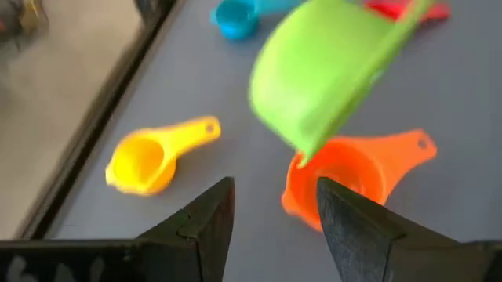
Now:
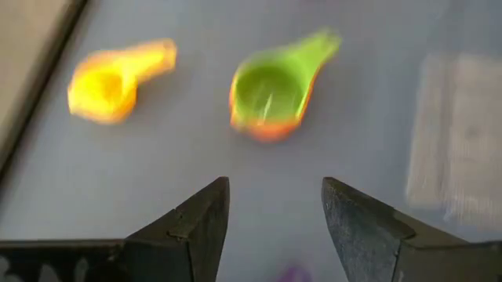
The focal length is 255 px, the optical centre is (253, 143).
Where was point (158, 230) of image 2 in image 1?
on the gripper
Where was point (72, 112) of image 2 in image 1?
[109, 184]
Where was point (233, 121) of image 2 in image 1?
[283, 207]
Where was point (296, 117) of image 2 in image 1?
hidden
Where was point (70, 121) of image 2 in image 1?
[107, 192]
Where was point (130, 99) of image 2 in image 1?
[169, 171]
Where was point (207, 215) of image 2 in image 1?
on the gripper
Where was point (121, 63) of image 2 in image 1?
[163, 137]
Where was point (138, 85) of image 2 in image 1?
[178, 157]
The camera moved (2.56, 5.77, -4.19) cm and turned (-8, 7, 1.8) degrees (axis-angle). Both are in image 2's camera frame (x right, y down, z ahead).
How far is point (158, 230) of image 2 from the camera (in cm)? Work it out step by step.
Same point in image 1: it moves with the camera, so can't triangulate
Depth by eye: about 6.1 cm
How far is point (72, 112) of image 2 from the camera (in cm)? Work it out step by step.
Same point in image 1: (109, 184)
Lens distortion: small
Corrected for the turn = (109, 184) rotated by (8, -7, -1.8) degrees = (68, 155)
Disparity in y = 155 - 112 = 43 px
Pixels from centre = 155 - 143 = 12 px
Depth = (focal length * move down - pixels from centre * move ahead) / disparity = (255 * 5.77 - 12 * (-4.19)) / 43 = (1471.35 - (-50.28)) / 43 = 1521.63 / 43 = 35.4 cm
